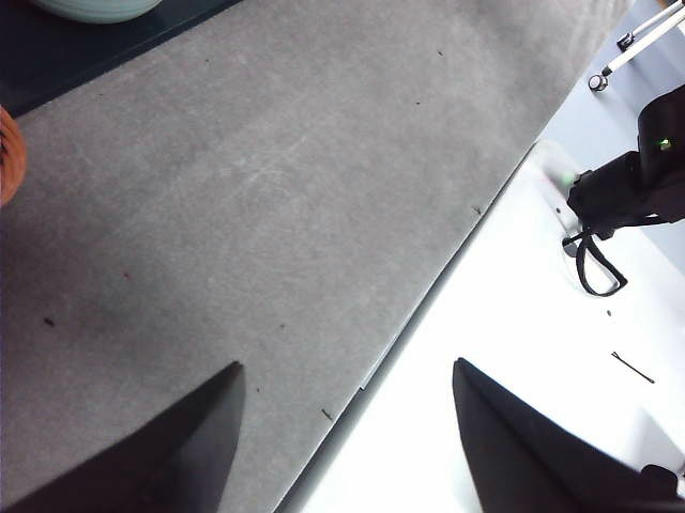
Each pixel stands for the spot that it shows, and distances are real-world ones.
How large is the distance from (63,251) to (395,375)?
0.21m

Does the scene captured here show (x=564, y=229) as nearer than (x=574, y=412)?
No

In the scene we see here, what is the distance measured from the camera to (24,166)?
20.6cm

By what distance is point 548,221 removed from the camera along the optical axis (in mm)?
452

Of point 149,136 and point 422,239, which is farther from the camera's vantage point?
point 422,239

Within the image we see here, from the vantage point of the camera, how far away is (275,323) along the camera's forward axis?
0.30 m

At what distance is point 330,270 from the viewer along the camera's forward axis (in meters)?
0.33

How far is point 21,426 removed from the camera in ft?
0.73

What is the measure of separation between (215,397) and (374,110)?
13.10 inches

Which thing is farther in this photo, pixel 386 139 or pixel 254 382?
pixel 386 139

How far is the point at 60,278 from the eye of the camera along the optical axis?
250 mm

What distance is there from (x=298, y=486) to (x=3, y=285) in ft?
0.61

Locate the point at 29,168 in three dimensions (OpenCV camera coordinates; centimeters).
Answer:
(-17.1, -4.7, 26.0)

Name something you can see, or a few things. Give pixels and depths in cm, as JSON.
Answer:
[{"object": "desk", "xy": [269, 214], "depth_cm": 31.9}]

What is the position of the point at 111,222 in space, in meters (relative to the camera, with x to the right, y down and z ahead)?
(-0.132, -0.019, 0.271)

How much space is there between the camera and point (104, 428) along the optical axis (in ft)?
0.78

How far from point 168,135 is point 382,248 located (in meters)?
0.16

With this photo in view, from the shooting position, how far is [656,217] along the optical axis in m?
0.41
